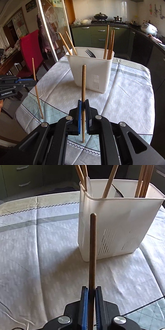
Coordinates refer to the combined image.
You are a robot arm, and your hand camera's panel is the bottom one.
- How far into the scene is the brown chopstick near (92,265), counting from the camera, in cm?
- 12.8 cm
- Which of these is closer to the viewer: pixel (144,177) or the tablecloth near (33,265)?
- pixel (144,177)
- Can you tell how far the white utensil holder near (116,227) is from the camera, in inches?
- 9.6 in
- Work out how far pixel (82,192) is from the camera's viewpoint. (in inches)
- 8.2 in
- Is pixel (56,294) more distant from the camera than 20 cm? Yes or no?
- yes
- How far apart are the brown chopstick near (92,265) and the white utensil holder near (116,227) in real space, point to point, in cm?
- 13.5 cm
